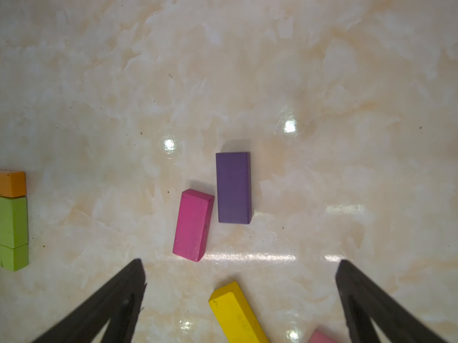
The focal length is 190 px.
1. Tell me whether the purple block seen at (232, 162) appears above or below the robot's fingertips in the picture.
above
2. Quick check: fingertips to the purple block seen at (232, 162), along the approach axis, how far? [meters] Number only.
0.093
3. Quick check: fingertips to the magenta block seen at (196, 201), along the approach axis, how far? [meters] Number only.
0.086
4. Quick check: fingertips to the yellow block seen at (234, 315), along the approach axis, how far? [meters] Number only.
0.041
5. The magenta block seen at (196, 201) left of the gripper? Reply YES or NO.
YES
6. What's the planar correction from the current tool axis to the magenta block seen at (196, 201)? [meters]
left by 0.046 and down by 0.022
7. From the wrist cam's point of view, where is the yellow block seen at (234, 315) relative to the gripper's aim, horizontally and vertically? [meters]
left by 0.009 and down by 0.112
